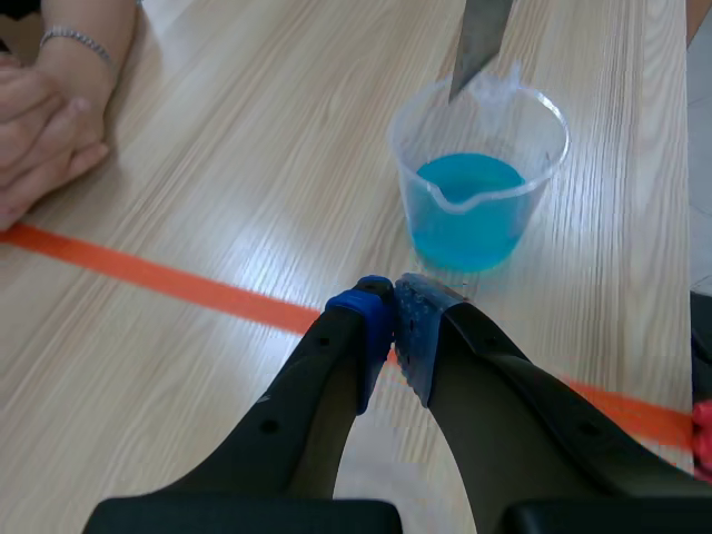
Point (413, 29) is 0 mm above the table.
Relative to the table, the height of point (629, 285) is 0 mm.
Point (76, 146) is 34 mm above the table.
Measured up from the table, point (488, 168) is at 30 mm.
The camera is 249 mm above the table.
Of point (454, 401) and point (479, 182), point (454, 401) is higher.
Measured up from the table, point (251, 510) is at 203 mm.
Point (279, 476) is 190 mm above the table.
